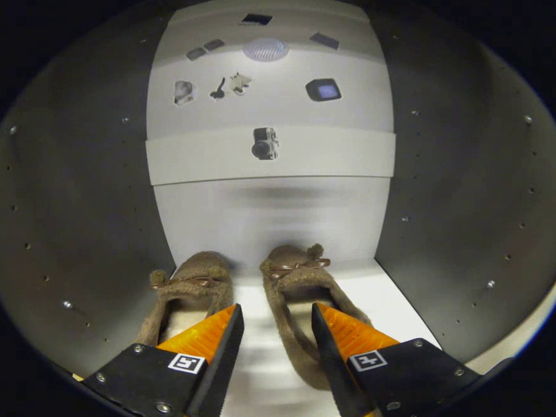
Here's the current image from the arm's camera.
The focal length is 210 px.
**Is the white shelf @ [389, 302] at less than 330 mm from the camera? (Y/N)**
Y

**Which one's nearer, the surface at [277, 252] or the surface at [117, 313]?**
The nearer one is the surface at [117, 313].

**The surface at [309, 220] — depth? A rough figure will do.**
281 mm.

**How much is the distance from the white shelf @ [389, 302] to the surface at [309, 220]? A rough figure will do.**
roughly 173 mm

